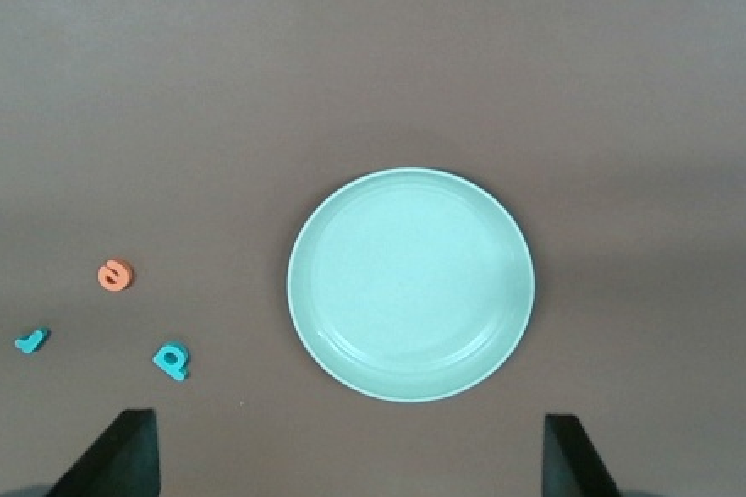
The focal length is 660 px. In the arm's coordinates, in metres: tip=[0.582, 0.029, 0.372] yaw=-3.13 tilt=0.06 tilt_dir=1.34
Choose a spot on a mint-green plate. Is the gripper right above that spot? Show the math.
Mint-green plate: pixel (408, 273)
Going straight down, the gripper lands at: (388, 185)
Error right in the image ≈ 0.015 m
Error up in the image ≈ -0.075 m
Image right, in the arm's axes = (cos(yaw), sin(yaw)) = (cos(-3.13), sin(-3.13)) = (-1.000, -0.012)
Image up, in the arm's axes = (-sin(yaw), cos(yaw)) = (0.012, -1.000)
Move = error right × image right + error up × image up = 0.015 × (-1.000, -0.012) + (-0.075) × (0.012, -1.000) = (-0.016, 0.075) m
New position = tip + move = (0.582, 0.029) + (-0.016, 0.075) = (0.566, 0.104) m
Distance to move = √((-0.016)² + 0.075²) = 0.077 m
Lined up (within 0.02 m)? 0.077 ≥ 0.02, so no
